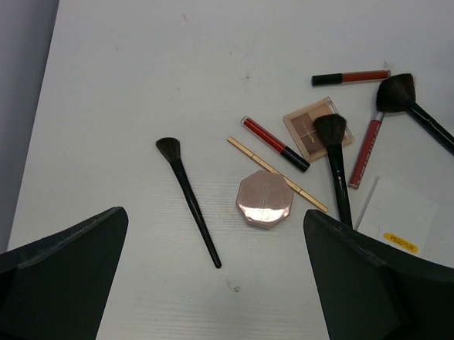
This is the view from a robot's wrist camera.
Which side of the pink compact is its near side to the gripper, right or left, as the camera sees it?
A. left
B. right
A
If I widen the canvas only on the side opposite where the pink compact lies relative to the gripper, do I extend the right or left edge?
A. left
B. right
A
